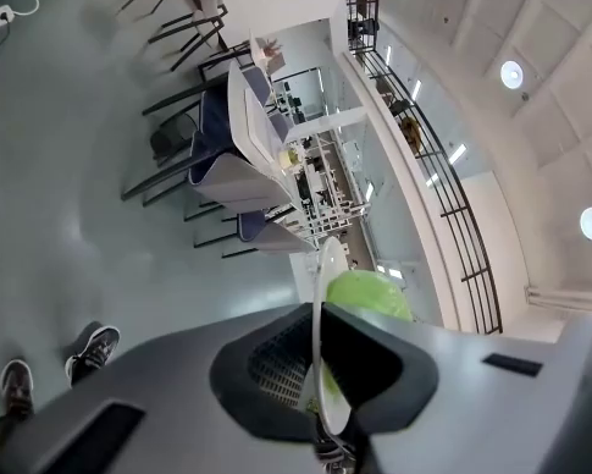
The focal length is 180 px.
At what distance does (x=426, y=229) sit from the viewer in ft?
9.107

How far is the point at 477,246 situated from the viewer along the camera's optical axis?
2614 millimetres

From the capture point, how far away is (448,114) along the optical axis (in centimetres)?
343.2

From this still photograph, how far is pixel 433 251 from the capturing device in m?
2.712

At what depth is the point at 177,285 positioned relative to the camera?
1.072 meters

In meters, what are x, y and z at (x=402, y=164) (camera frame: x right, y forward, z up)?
(2.008, 2.984, 1.362)

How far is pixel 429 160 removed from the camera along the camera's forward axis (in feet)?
10.249

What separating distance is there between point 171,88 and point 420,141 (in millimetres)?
4471

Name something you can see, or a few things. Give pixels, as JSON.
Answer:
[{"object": "vegetable", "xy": [368, 296]}, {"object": "dish", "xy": [331, 268]}]

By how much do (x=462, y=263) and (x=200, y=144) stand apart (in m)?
4.173

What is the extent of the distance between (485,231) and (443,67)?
4.621 meters

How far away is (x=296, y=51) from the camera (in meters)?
4.252

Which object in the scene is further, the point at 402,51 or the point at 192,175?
the point at 402,51

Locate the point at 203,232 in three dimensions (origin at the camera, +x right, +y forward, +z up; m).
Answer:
(-0.739, 1.420, 0.023)

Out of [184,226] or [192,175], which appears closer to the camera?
[192,175]

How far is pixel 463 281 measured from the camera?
8.690ft

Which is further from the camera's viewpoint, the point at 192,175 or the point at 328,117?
the point at 328,117

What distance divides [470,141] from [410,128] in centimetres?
178.8
